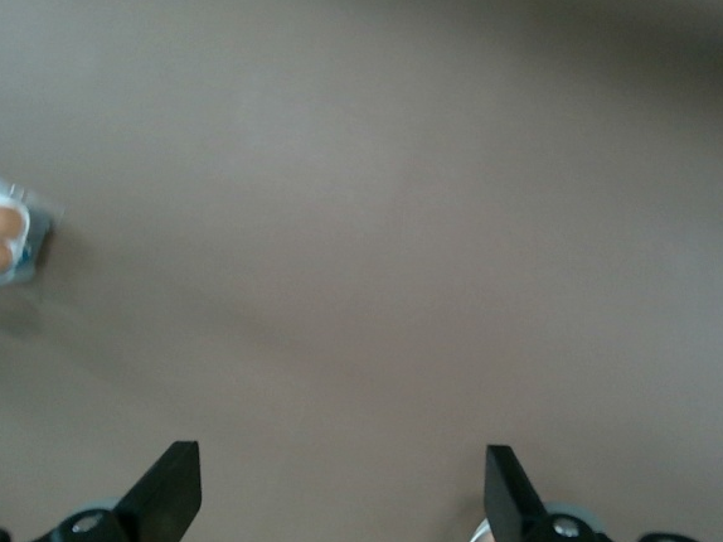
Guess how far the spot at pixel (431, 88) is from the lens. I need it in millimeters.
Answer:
504mm
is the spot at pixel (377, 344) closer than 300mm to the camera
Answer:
No
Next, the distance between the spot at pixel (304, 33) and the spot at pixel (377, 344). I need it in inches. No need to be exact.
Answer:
14in
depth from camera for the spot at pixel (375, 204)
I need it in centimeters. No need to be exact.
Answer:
52cm
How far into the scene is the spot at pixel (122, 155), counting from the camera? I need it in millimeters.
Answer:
588mm
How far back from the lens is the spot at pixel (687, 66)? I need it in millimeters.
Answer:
450mm
